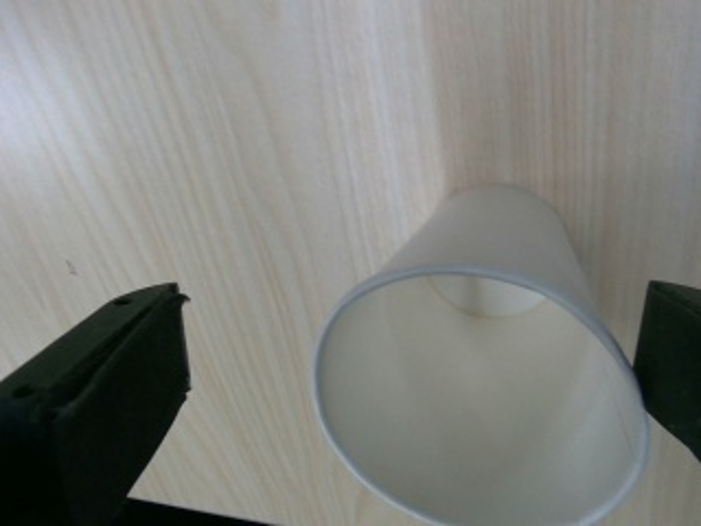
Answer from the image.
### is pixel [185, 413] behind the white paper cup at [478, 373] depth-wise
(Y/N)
Y.

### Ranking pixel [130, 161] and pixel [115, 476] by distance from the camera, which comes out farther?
pixel [130, 161]

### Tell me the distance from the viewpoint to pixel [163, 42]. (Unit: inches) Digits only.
7.4

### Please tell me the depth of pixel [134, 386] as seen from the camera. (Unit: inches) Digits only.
2.9

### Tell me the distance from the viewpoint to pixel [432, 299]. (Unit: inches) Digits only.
7.3

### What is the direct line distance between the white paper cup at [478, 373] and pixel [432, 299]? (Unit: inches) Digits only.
1.5

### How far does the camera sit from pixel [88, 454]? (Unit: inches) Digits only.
2.5

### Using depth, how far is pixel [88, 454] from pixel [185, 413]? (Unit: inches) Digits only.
9.1

